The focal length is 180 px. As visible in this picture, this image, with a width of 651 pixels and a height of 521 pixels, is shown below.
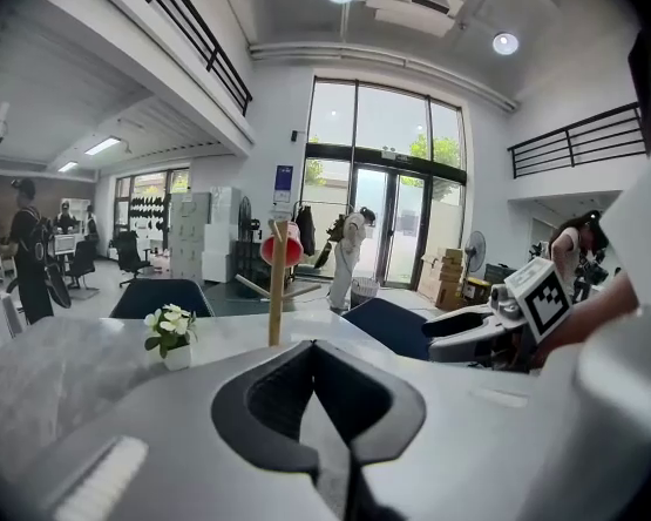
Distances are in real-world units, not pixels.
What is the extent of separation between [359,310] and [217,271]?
2.816 m

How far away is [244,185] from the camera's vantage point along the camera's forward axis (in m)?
2.966

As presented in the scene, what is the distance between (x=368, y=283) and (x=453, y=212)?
2.804 meters

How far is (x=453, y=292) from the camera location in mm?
2809

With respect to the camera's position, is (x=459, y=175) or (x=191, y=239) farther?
(x=459, y=175)

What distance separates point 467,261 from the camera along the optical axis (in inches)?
124.44

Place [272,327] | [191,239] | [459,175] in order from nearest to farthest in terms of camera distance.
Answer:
1. [272,327]
2. [191,239]
3. [459,175]

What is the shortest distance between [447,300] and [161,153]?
667.1 cm

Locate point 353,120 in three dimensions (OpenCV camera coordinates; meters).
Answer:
(0.619, -2.866, 3.038)

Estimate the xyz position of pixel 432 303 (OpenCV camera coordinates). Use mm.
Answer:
(1945, 784, 2955)

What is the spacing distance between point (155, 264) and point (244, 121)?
363.8 centimetres

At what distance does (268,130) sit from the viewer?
9.227 feet

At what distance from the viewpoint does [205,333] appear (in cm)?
44.6

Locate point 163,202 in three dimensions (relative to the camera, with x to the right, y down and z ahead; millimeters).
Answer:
(-3943, -1411, 3221)

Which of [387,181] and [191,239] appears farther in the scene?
[387,181]

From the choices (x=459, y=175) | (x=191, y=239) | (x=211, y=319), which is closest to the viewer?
(x=211, y=319)

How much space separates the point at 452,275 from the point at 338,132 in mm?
3454

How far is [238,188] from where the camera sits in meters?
2.967

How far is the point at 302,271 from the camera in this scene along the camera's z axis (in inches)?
140.59

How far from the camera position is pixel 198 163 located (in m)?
2.855

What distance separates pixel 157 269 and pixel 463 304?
6.449 meters

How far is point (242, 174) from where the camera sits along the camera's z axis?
2927 mm

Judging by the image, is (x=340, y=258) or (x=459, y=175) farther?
(x=459, y=175)
